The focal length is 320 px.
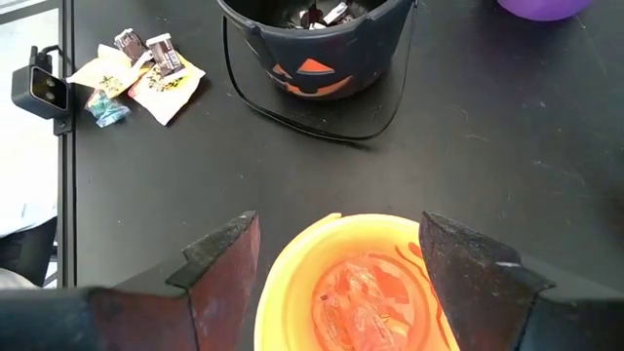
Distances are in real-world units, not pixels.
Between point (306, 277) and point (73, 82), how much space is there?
39.2 centimetres

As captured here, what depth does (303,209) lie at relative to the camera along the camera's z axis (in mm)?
325

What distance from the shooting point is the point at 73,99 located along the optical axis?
39.7 cm

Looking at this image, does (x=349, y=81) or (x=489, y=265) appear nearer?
(x=489, y=265)

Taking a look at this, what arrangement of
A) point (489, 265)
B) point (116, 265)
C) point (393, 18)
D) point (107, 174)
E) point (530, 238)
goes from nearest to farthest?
1. point (489, 265)
2. point (393, 18)
3. point (530, 238)
4. point (116, 265)
5. point (107, 174)

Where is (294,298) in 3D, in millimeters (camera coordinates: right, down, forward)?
(-12, 92, 233)

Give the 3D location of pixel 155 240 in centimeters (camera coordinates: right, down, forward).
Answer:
(-16.5, 7.1, 33.6)

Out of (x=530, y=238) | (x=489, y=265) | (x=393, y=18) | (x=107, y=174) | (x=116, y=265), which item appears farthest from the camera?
(x=107, y=174)

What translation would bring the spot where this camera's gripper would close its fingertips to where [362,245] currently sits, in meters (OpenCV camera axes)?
(0.032, 0.040, 0.150)

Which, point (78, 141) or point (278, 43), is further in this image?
point (78, 141)

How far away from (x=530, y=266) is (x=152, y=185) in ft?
1.195

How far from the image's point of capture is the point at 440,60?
1.152 feet

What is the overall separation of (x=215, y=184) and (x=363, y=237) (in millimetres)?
183

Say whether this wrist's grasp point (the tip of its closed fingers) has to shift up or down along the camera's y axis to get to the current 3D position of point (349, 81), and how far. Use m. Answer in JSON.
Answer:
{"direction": "up", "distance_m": 0.104}

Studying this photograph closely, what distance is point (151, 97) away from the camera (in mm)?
375

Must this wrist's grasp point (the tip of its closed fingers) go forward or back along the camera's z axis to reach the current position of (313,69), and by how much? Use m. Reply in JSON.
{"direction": "forward", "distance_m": 0.154}

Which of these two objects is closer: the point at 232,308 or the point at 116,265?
the point at 232,308

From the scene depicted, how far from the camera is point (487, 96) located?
13.11 inches

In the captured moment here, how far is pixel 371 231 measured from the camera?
0.713ft

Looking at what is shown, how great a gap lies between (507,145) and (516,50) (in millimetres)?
114

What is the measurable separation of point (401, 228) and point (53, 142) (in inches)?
16.69

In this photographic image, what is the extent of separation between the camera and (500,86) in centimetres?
33.4

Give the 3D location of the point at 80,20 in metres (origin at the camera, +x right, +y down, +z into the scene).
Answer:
(-0.321, -0.213, 0.438)

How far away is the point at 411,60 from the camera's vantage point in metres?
0.355

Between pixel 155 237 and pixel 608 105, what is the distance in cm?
48.3

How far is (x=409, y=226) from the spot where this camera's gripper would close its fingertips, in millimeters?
104

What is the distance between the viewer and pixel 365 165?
329 mm
